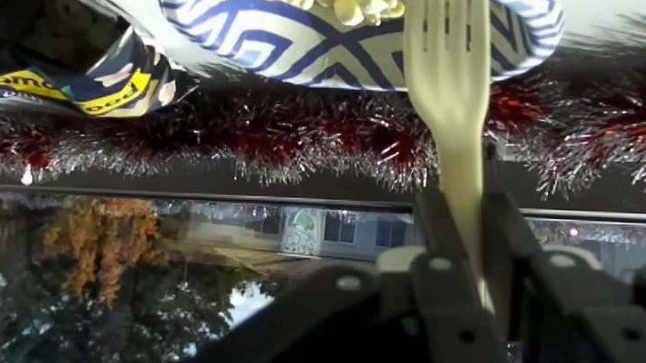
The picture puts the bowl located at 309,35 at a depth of 29.1cm.
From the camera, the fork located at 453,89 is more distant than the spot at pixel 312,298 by 5.3cm.
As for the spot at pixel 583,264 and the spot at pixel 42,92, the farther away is the spot at pixel 42,92.
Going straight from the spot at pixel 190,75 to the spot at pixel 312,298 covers 39.7cm.
